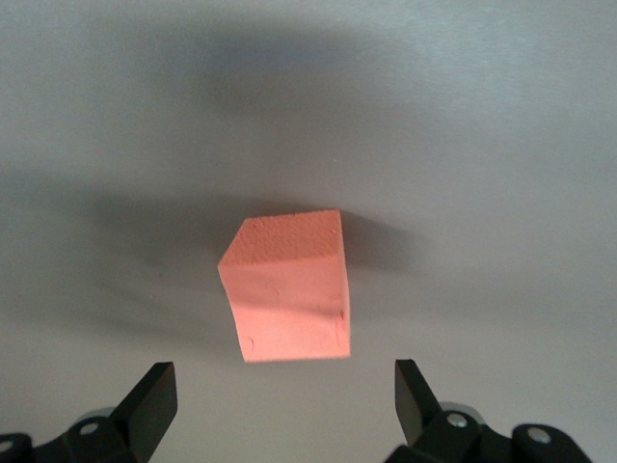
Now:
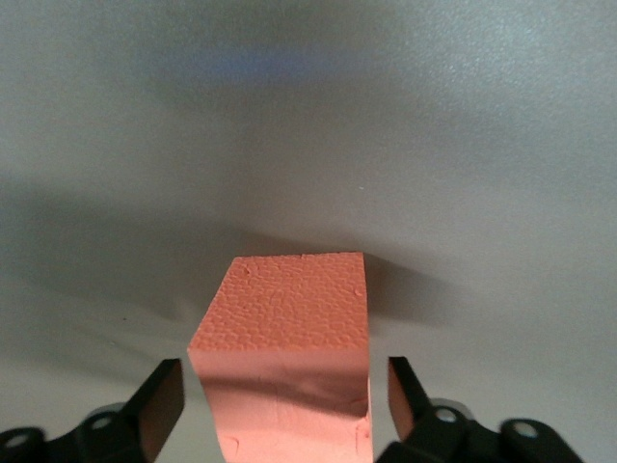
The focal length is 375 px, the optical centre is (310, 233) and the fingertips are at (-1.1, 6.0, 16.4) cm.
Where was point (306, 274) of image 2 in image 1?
[297, 224]
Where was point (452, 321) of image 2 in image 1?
[424, 269]
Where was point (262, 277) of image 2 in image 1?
[266, 227]
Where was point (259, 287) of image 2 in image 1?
[264, 233]
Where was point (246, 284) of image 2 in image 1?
[255, 232]
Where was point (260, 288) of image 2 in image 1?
[265, 234]
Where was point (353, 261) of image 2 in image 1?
[332, 215]
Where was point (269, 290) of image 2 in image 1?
[271, 234]
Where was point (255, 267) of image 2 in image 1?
[261, 223]
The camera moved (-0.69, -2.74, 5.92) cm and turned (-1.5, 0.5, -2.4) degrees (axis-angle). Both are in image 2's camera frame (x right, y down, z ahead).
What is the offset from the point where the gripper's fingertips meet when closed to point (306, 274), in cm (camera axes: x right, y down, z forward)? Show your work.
Match in image 1: (297, 224)
Lens distortion: small
Without the rotation = (297, 224) rotated by (1.5, -0.5, 2.4) degrees = (294, 214)
Disparity in y = 214 - 274 = -60 px
Pixels from centre = 214 - 233 = -19 px
Depth = (focal length * move down - pixels from centre * move ahead) / disparity = (375 * (-2.74) - (-19) * 5.92) / (-60) = (-1027.5 - (-112.48)) / (-60) = -915.02 / (-60) = 15.3 cm
Right of the camera = (x - centre x) * depth / focal length = (306 - 310) * 15.3 / 375 = -0.2 cm
Down from the camera = (y - centre y) * depth / focal length = (274 - 233) * 15.3 / 375 = 1.7 cm
Offset = (right, down, depth) - fingertips = (-0.2, 1.7, 15.3) - (-1.1, 6.0, 16.4) = (0.9, -4.3, -1.1) cm
If I closed now, would that point be between the fingertips? no
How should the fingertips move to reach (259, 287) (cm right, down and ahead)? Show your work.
Match in image 1: (264, 233)
Lens distortion: small
Without the rotation = (264, 233) rotated by (1.5, -0.5, 2.4) degrees = (261, 221)
Disparity in y = 221 - 287 = -66 px
Pixels from centre = 221 - 233 = -12 px
Depth = (focal length * move down - pixels from centre * move ahead) / disparity = (375 * (-2.74) - (-12) * 5.92) / (-66) = (-1027.5 - (-71.04)) / (-66) = -956.46 / (-66) = 14.5 cm
Right of the camera = (x - centre x) * depth / focal length = (259 - 310) * 14.5 / 375 = -2.0 cm
Down from the camera = (y - centre y) * depth / focal length = (287 - 233) * 14.5 / 375 = 2.1 cm
Offset = (right, down, depth) - fingertips = (-2.0, 2.1, 14.5) - (-1.1, 6.0, 16.4) = (-0.9, -3.9, -1.9) cm
If I closed now, would that point be between the fingertips? no
